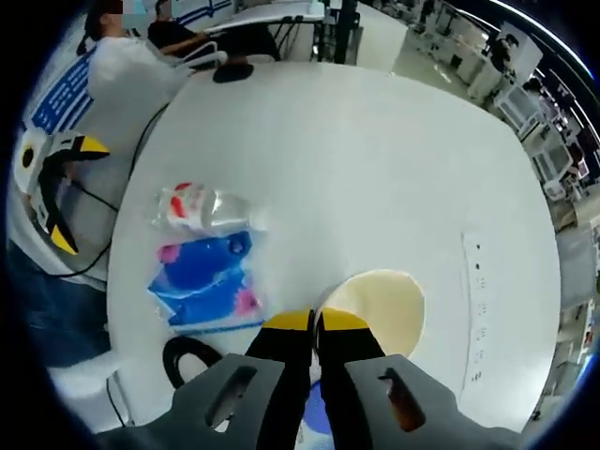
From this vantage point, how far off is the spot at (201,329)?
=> Around 17.4 cm.
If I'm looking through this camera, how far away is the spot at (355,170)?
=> Around 26.8 cm.
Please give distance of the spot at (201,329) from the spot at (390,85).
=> Around 58.7 cm.
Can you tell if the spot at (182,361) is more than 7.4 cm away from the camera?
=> Yes.
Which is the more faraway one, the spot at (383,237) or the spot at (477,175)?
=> The spot at (477,175).
